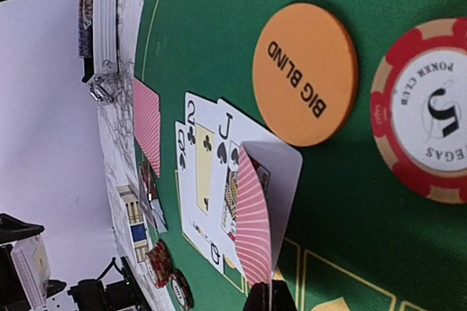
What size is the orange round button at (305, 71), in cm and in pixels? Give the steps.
Physical size ≈ 4.7 cm
Edges: (305, 4), (305, 145)
Size in the image = 145 - 4 = 141 px
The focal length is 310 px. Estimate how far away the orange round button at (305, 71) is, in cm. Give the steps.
Depth = focal length × physical size / size in the image = 310 × 4.7 / 141 = 10.3 cm
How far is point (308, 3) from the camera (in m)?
0.097
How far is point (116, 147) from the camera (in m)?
0.450
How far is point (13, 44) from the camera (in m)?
0.503
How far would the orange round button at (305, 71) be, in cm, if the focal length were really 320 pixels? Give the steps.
Depth = focal length × physical size / size in the image = 320 × 4.7 / 141 = 10.7 cm
